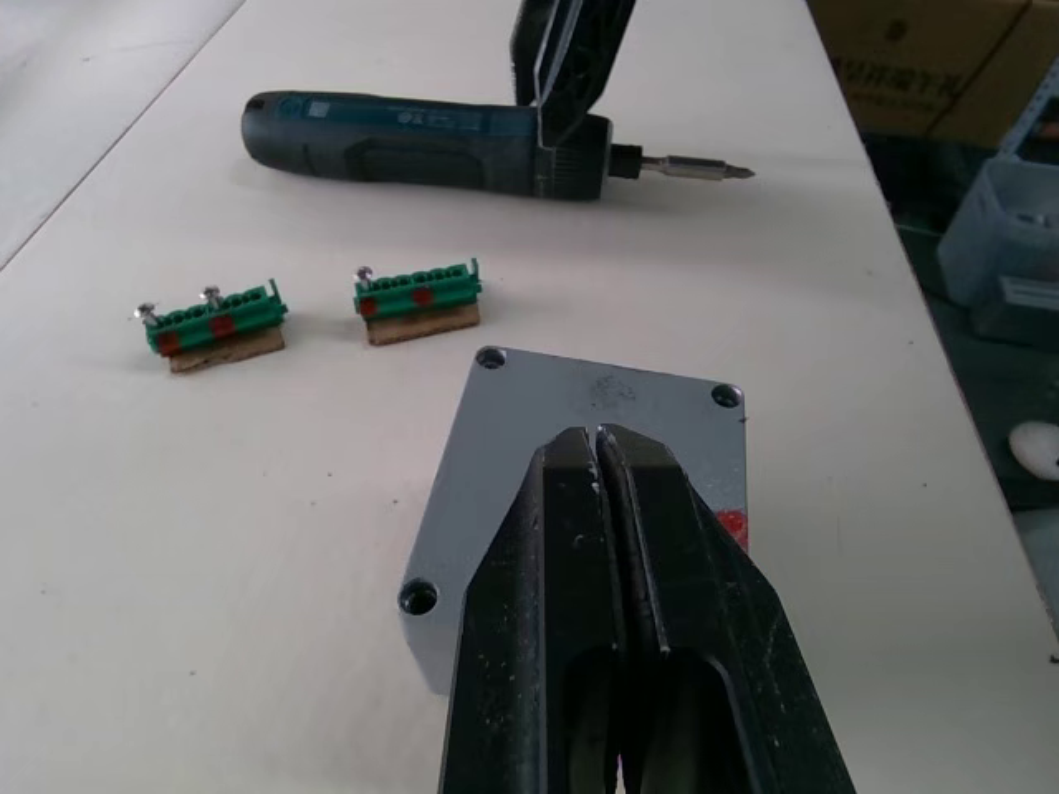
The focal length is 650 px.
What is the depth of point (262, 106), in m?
0.298
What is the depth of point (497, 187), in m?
0.302
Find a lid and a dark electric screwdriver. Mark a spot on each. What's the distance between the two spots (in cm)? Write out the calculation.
Lid: pixel (565, 40), depth ≈ 23.9 cm
Dark electric screwdriver: pixel (340, 136), depth ≈ 29.1 cm
Difference in the image plane ≈ 9.9 cm
Depth difference = 29.1 − 23.9 = 5.2 cm
Distance = √(difference in the image plane² + depth difference²) = √(9.9² + 5.2²) = 11.2 cm
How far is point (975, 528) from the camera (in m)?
0.212
